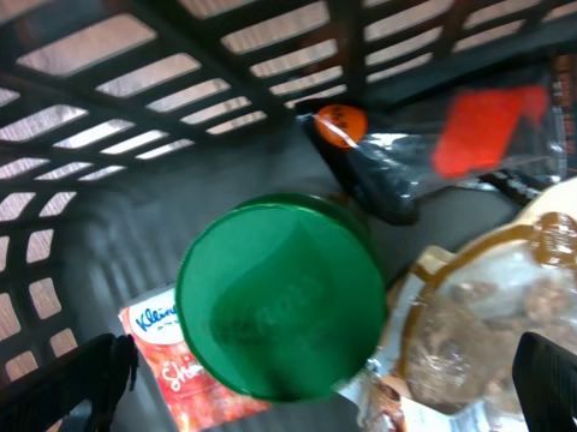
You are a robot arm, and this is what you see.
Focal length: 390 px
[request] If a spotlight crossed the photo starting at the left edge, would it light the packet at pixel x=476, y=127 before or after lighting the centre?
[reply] After.
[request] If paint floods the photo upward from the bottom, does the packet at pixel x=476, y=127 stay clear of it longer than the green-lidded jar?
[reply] Yes.
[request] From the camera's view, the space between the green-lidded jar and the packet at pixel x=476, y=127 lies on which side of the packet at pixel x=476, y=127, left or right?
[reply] Left.
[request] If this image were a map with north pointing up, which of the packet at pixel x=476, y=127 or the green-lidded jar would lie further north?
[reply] The packet.
